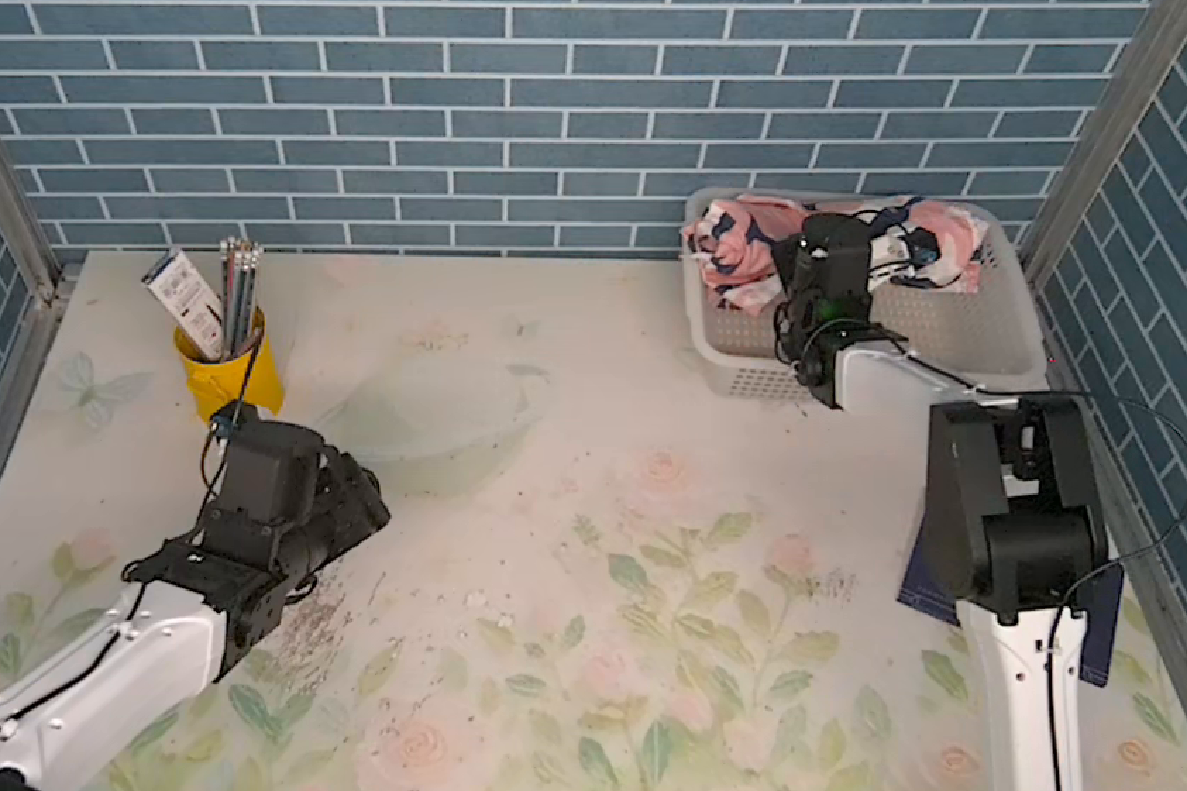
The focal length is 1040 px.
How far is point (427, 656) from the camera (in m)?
0.929
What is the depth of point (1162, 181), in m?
1.041
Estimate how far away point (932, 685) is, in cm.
92.1
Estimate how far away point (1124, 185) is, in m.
1.105
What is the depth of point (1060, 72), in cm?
105.9
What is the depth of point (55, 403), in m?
1.108
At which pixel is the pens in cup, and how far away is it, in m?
(238, 262), 0.999 m
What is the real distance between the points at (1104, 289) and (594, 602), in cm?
67.5
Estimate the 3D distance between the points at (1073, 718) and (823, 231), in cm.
42.3
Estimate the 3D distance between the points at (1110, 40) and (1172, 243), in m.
0.212
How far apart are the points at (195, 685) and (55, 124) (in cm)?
73.2
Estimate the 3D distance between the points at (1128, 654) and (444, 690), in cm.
61.7
